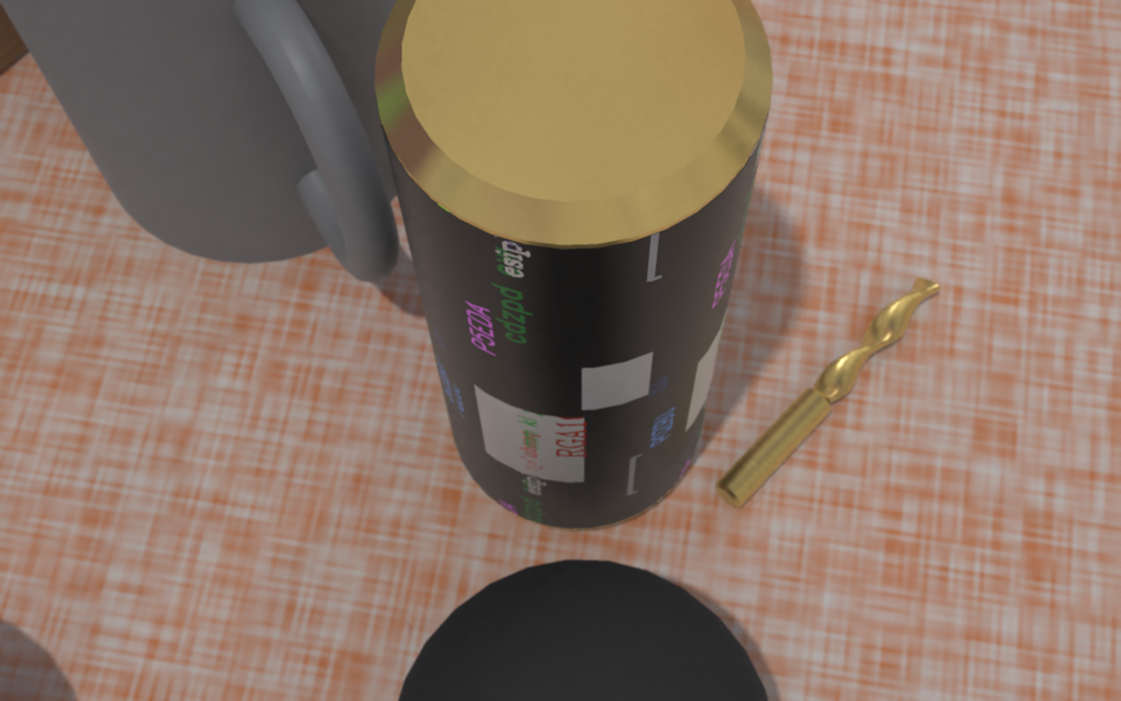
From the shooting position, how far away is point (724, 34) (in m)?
0.194

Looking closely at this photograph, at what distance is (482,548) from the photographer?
0.305m

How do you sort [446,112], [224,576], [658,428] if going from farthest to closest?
[224,576] > [658,428] > [446,112]

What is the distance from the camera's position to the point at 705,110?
0.620 ft

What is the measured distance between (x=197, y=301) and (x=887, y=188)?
0.518 ft

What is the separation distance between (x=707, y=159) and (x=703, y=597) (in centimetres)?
13.5

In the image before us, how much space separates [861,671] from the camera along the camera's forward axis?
0.294 metres

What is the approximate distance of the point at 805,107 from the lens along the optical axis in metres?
0.346

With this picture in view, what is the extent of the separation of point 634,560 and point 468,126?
138 mm

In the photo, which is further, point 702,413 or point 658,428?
point 702,413

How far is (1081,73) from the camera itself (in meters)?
0.349

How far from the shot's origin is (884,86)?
348 mm

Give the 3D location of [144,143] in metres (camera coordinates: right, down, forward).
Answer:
(-0.081, -0.040, 0.287)

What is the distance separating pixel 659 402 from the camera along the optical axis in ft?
0.811

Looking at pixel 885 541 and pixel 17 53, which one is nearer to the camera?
pixel 885 541

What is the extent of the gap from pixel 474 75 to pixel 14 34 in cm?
19.8

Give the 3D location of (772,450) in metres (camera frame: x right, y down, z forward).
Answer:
(0.044, 0.021, 0.305)
